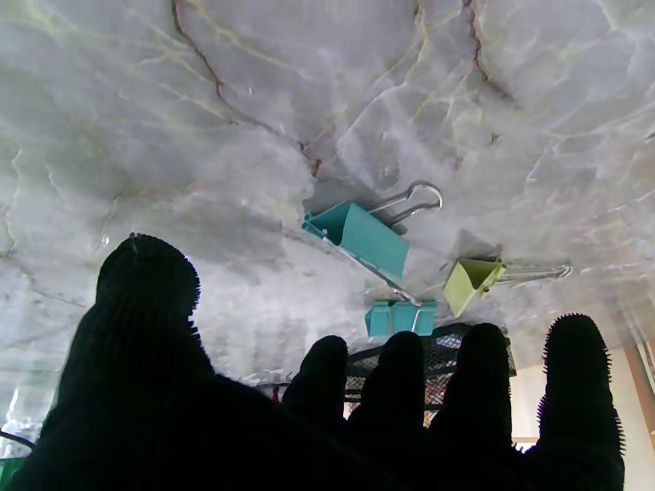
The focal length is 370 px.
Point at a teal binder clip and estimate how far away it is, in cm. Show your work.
Pixel: (395, 318)
Opposite edges: (365, 318), (434, 318)
Size in pixels = 434 − 365 = 69 px
Physical size ≈ 5.4 cm
Distance from the camera = focal length × physical size ÷ size in pixels = 370 × 5.4 ÷ 69 = 29.0 cm
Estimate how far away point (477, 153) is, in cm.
14.3
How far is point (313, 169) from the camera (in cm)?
14.3
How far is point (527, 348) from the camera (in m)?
0.473
